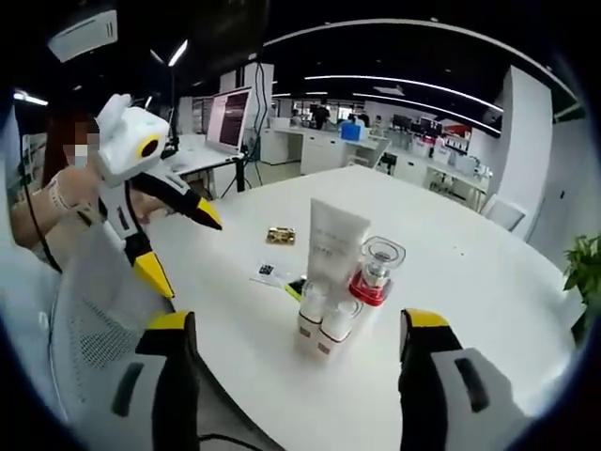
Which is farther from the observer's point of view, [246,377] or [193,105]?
[193,105]

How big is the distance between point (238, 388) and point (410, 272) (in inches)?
14.92

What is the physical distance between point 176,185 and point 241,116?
0.47 metres

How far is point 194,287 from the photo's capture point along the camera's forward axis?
0.30 metres

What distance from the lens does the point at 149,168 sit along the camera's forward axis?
0.17 metres

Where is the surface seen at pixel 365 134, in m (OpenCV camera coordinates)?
(1.112, -1.506, 2.909)

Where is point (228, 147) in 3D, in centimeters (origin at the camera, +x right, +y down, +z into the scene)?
(-24.7, -27.9, 63.4)

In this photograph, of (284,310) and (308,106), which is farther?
(308,106)

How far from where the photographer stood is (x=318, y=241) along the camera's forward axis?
0.19 meters

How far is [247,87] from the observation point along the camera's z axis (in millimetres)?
522

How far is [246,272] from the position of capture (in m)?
0.35

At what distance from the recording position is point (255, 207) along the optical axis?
0.58 metres

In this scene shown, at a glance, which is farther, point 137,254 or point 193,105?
point 193,105

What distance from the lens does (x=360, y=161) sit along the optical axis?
260.2 cm

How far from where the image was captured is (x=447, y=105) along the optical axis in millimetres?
3202

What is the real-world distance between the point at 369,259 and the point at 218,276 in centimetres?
27.5

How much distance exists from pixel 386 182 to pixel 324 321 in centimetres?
91.8
